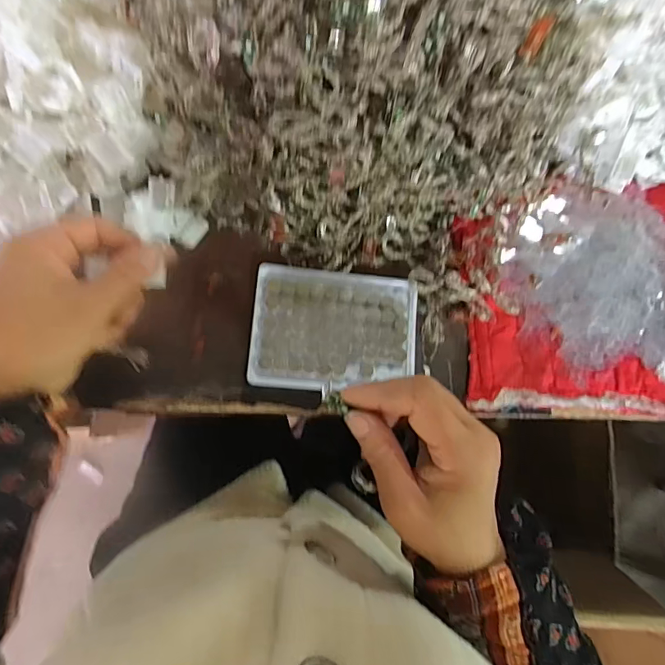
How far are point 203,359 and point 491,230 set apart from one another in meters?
0.27

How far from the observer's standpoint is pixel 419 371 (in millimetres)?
397

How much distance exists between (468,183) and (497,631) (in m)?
0.31

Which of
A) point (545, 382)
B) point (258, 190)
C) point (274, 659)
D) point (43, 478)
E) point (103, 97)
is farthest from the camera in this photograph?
point (545, 382)

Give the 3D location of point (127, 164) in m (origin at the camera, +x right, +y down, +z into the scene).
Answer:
(-0.153, -0.125, 0.351)

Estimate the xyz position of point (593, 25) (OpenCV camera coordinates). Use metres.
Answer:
(0.216, -0.253, 0.389)

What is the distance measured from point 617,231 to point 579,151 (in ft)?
0.26

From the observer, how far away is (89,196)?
353 mm

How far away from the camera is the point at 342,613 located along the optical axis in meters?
0.26

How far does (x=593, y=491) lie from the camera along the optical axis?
861mm

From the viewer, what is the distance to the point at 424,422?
0.807 ft

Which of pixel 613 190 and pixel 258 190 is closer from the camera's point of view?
pixel 258 190

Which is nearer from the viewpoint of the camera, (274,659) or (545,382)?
(274,659)

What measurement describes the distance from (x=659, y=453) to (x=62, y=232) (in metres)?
1.32

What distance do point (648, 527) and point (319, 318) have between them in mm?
1188

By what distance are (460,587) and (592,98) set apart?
1.351 ft

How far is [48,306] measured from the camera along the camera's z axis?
247 millimetres

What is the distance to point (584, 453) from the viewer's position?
0.87 metres

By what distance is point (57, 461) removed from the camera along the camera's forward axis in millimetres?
280

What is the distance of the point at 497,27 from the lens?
0.996 feet

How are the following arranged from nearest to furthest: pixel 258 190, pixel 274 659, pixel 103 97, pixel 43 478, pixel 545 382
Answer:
pixel 274 659 → pixel 43 478 → pixel 103 97 → pixel 258 190 → pixel 545 382

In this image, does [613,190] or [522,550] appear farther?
[613,190]

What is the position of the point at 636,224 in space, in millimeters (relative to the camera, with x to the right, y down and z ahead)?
(279, -99, 432)
